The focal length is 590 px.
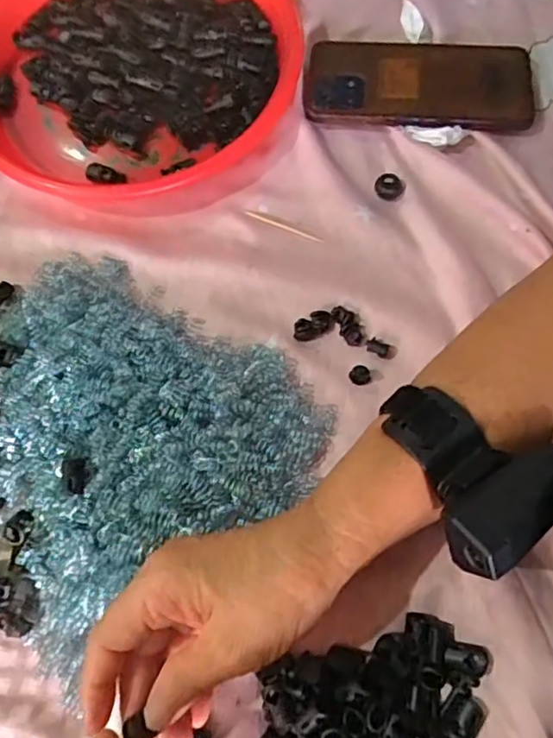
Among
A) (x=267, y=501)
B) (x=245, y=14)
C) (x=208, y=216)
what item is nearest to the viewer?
(x=267, y=501)

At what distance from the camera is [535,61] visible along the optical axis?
17.31 inches

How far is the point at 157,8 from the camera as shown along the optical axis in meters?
0.45

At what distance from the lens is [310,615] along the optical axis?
0.27 metres

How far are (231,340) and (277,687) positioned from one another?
198 mm

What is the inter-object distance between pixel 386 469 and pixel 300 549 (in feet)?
0.18

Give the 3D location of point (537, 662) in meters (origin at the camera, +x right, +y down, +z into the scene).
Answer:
(0.129, 0.144, 0.289)

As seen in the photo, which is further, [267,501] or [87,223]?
[87,223]

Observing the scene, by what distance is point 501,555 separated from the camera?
0.26 metres

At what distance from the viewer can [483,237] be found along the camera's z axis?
390 millimetres

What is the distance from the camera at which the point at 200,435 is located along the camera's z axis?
1.115 ft

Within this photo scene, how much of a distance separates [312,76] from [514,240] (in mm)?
193

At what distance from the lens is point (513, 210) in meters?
0.39

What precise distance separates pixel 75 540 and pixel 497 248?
0.32 metres

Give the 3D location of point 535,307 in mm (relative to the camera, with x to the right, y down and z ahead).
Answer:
(137, -33, 306)

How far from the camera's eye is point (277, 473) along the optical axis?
0.34 metres

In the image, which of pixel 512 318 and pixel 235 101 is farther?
pixel 235 101

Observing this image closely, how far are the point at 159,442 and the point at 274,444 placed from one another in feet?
0.22

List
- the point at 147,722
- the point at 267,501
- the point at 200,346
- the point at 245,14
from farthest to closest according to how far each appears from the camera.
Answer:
1. the point at 245,14
2. the point at 200,346
3. the point at 267,501
4. the point at 147,722

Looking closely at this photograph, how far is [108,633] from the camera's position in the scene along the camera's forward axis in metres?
0.27

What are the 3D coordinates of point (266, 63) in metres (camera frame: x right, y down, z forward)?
(-0.008, -0.234, 0.443)

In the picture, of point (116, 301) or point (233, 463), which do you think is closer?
point (233, 463)

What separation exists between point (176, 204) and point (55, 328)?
125 millimetres
